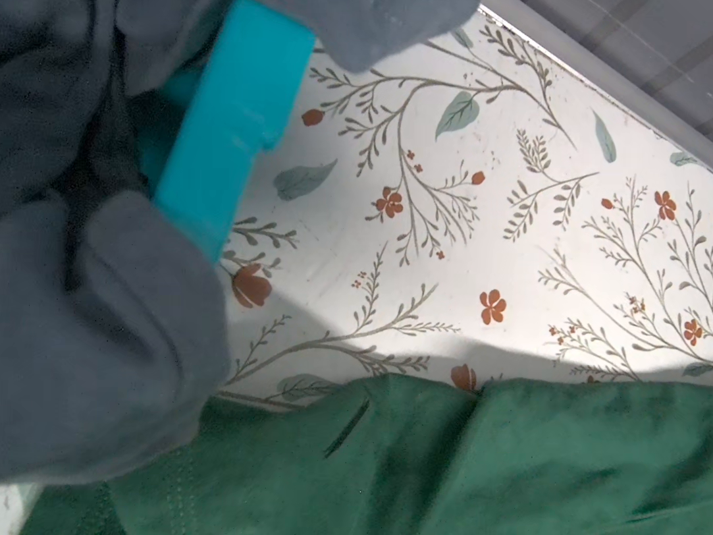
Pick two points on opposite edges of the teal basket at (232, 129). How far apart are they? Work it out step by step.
Actual size ≈ 4.4 cm
Opposite edges: (162, 211), (263, 6)
Size in pixels = sqrt((263 - 162)^2 + (211 - 6)^2) = 229 px
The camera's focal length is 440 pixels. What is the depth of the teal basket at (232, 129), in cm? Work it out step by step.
Depth = focal length * actual size / size in pixels = 440 * 4.4 / 229 = 8.5 cm
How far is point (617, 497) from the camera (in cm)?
22.7
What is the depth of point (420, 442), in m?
0.185
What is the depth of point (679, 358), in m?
0.271
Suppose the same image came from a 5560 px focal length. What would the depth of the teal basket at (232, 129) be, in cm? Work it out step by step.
Depth = focal length * actual size / size in pixels = 5560 * 4.4 / 229 = 106.8 cm
